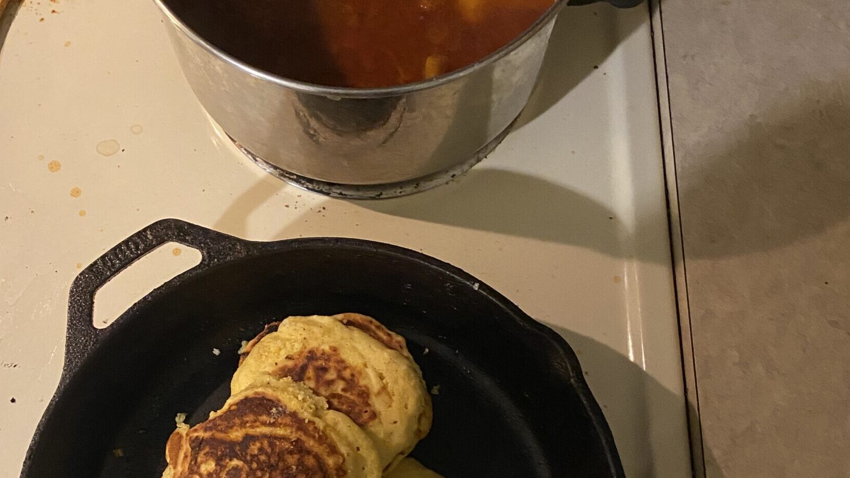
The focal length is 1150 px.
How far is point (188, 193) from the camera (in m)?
0.675
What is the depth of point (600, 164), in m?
0.672
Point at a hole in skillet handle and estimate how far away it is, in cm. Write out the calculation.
Pixel: (123, 261)
Endpoints: (68, 324), (206, 227)
Size in pixels = sqrt((206 - 68)^2 + (324 - 227)^2) = 169 px
Real size ≈ 8.9 cm
Distance = focal length * real size / size in pixels = 1150 * 8.9 / 169 = 60.6 cm
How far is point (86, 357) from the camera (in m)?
0.583
